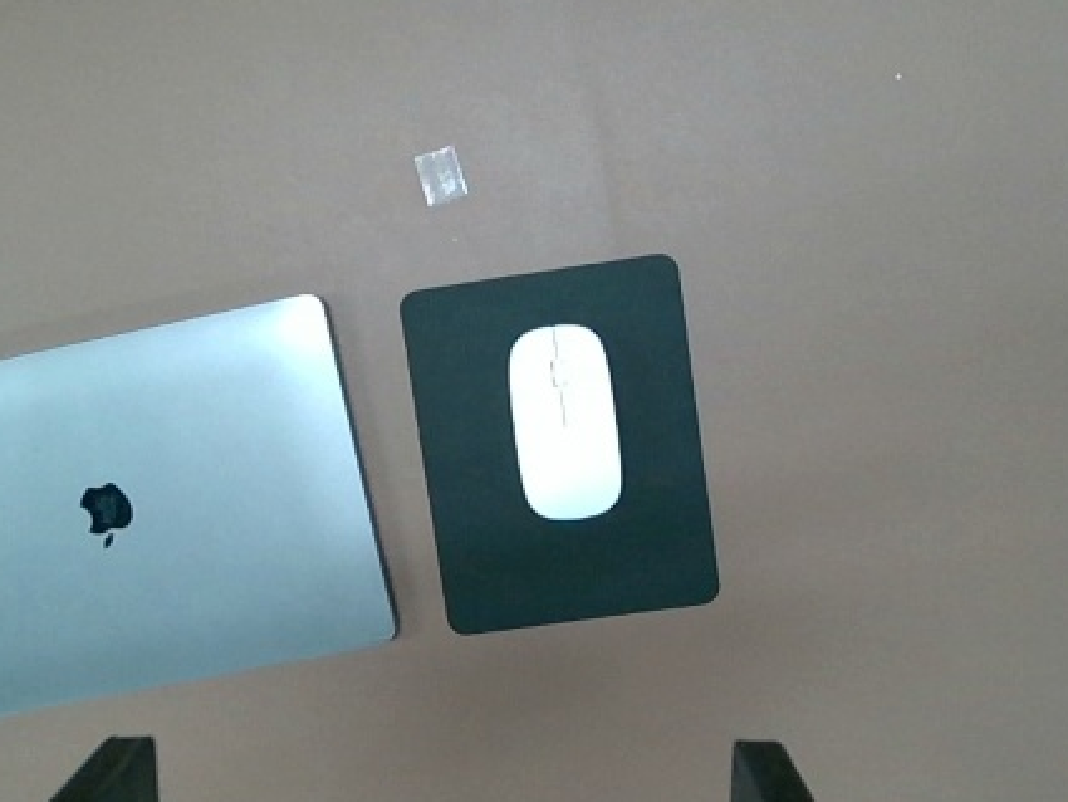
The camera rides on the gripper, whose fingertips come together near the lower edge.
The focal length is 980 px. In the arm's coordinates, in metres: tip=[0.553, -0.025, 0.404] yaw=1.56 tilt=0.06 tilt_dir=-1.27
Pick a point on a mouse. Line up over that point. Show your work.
Mouse: at (564, 408)
Spot straight below the gripper: (532, 427)
Error right in the picture ~ 0.019 m
Error up in the picture ~ 0.010 m
Picture right, in the arm's axes = (cos(yaw), sin(yaw)) = (cos(1.56), sin(1.56)) = (0.011, 1.000)
Picture up, in the arm's axes = (-sin(yaw), cos(yaw)) = (-1.000, 0.011)
Move = error right * picture right + error up * picture up = 0.019 * (0.011, 1.000) + 0.010 * (-1.000, 0.011) = (-0.010, 0.019) m
New position = tip + move = (0.553, -0.025) + (-0.010, 0.019) = (0.543, -0.006) m
Length of the move = sqrt((-0.010)**2 + 0.019**2) = 0.021 m
Lined up before the move (within 0.02 m)? 0.021 >= 0.02, so no
